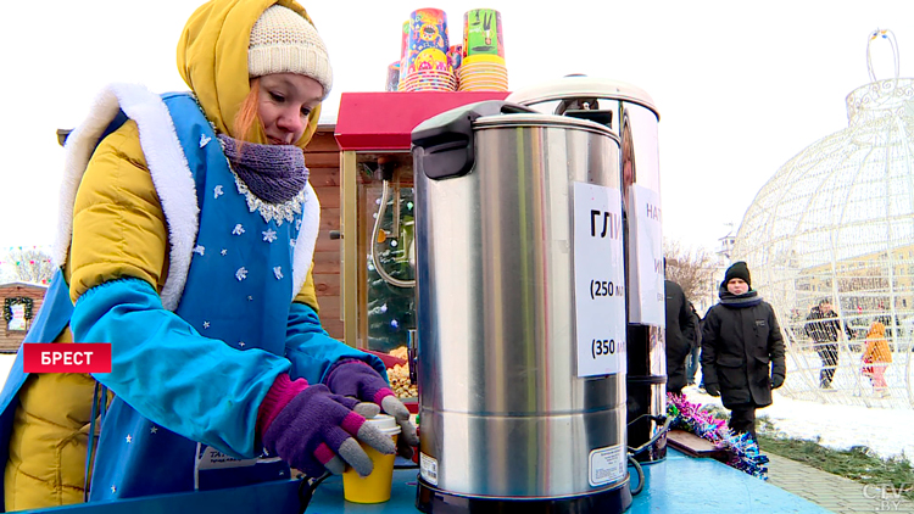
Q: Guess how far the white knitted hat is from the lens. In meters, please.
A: The depth is 1.70m.
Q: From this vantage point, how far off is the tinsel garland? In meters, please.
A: 2.01m or so.
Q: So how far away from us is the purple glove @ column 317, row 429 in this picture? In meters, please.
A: About 1.29m.
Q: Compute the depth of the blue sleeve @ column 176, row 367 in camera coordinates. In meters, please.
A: It's roughly 1.33m from the lens.
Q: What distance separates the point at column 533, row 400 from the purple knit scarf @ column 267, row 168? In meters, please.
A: ~0.74m
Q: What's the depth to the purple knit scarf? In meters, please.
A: Approximately 1.72m.
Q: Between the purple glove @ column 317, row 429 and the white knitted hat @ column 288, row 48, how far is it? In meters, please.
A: Estimated: 0.79m.
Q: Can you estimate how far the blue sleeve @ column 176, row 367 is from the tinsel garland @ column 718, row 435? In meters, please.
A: About 1.26m.
